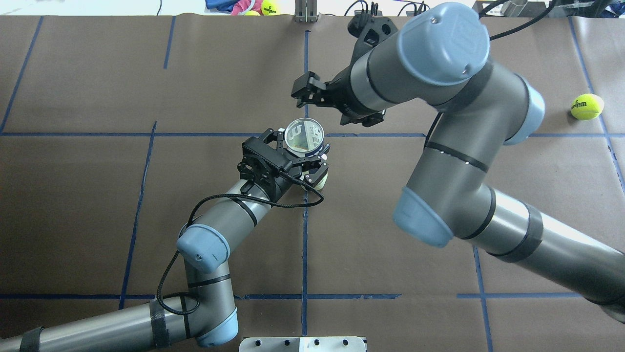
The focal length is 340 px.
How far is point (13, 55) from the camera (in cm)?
97.8
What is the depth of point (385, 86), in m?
0.388
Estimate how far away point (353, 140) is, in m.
0.893
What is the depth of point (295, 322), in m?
0.736
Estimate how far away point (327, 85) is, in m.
0.511
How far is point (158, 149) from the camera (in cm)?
87.9
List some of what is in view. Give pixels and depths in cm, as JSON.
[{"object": "blue cloth", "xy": [225, 6], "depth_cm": 117.1}, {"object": "spare tennis ball on desk", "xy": [268, 7], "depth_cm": 112.3}, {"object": "aluminium frame post", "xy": [305, 11], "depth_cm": 99.2}, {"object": "pink cloth", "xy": [241, 6], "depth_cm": 116.0}]
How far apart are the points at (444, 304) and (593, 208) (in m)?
0.449
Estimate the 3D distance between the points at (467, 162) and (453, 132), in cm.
3.6
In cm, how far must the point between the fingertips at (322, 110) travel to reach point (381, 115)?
12.0
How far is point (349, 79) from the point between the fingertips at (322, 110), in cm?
16.4
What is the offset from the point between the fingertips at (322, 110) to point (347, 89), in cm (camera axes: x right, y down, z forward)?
2.9, 0.2, -16.3
